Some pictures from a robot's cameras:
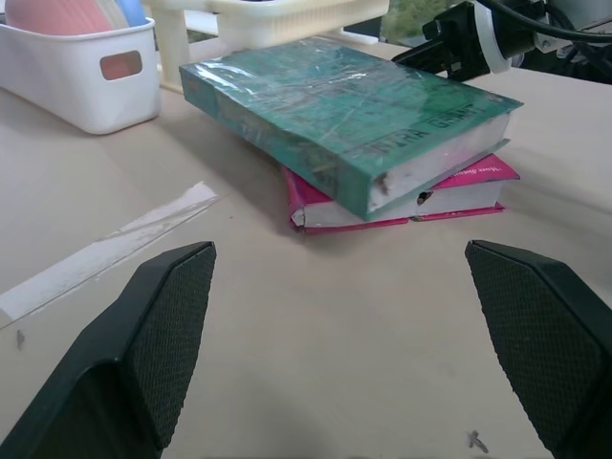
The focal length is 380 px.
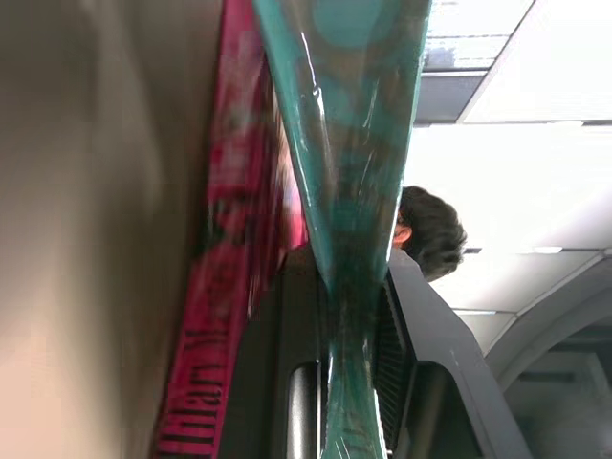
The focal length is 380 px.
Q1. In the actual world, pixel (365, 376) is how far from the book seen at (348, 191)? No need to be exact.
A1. Approximately 4 cm.

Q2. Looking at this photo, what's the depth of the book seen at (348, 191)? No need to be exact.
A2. That's 7 cm.

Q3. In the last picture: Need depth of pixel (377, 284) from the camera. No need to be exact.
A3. Pixel (377, 284) sits about 7 cm away.

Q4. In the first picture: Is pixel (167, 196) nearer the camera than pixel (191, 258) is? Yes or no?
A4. no

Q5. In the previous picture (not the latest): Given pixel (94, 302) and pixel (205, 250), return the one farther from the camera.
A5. It's pixel (94, 302).

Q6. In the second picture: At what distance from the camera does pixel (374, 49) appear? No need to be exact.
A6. The depth is 6 cm.

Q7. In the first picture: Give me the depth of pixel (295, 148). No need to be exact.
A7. It's 24 cm away.

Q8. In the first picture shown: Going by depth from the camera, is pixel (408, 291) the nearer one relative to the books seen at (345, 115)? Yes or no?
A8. yes

